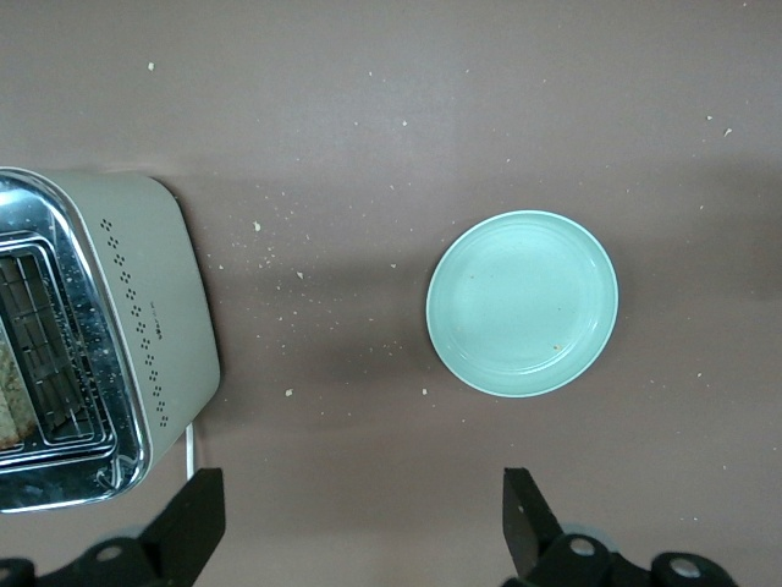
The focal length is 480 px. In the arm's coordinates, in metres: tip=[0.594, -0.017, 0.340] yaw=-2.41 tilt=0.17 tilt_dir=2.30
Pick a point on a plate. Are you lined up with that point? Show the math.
Plate: pixel (522, 300)
Where the gripper would land: (385, 273)
Error right in the image ≈ 0.145 m
Error up in the image ≈ -0.030 m
Image right, in the arm's axes = (cos(yaw), sin(yaw)) = (cos(-2.41), sin(-2.41)) = (-0.744, -0.668)
Image up, in the arm's axes = (-sin(yaw), cos(yaw)) = (0.668, -0.744)
Move = error right * image right + error up * image up = 0.145 * (-0.744, -0.668) + (-0.030) * (0.668, -0.744) = (-0.128, -0.075) m
New position = tip + move = (0.594, -0.017) + (-0.128, -0.075) = (0.466, -0.092) m
Length of the move = sqrt((-0.128)^2 + (-0.075)^2) = 0.148 m
Lined up (within 0.02 m)? 0.148 >= 0.02, so no
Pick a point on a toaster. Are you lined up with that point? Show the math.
Toaster: pixel (110, 367)
Where the gripper would land: (385, 273)
Error right in the image ≈ -0.188 m
Error up in the image ≈ -0.026 m
Image right, in the arm's axes = (cos(yaw), sin(yaw)) = (cos(-2.41), sin(-2.41)) = (-0.744, -0.668)
Image up, in the arm's axes = (-sin(yaw), cos(yaw)) = (0.668, -0.744)
Move = error right * image right + error up * image up = -0.188 * (-0.744, -0.668) + (-0.026) * (0.668, -0.744) = (0.123, 0.145) m
New position = tip + move = (0.594, -0.017) + (0.123, 0.145) = (0.717, 0.128) m
Length of the move = sqrt(0.123^2 + 0.145^2) = 0.190 m
Lined up (within 0.02 m)? 0.190 >= 0.02, so no
